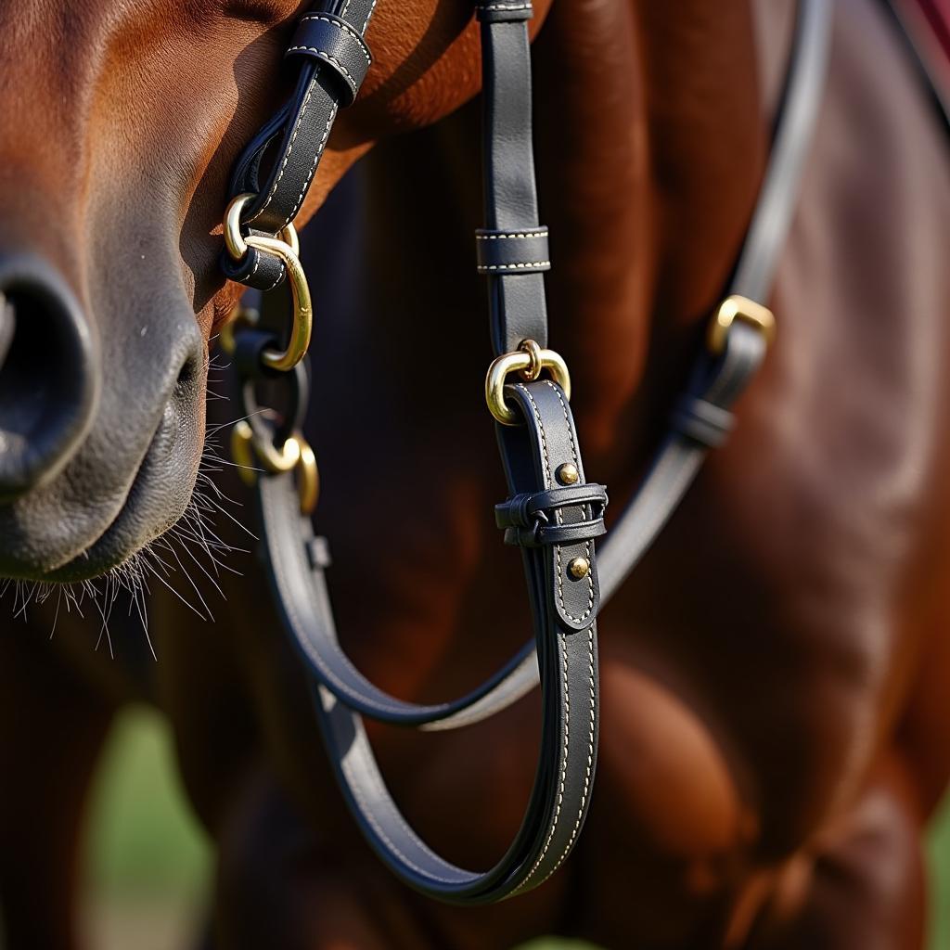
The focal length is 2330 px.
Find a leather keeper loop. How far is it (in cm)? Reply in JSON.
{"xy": [547, 504], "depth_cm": 75.0}
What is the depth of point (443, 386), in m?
0.92
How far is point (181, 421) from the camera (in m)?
0.67
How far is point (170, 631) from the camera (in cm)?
102.2
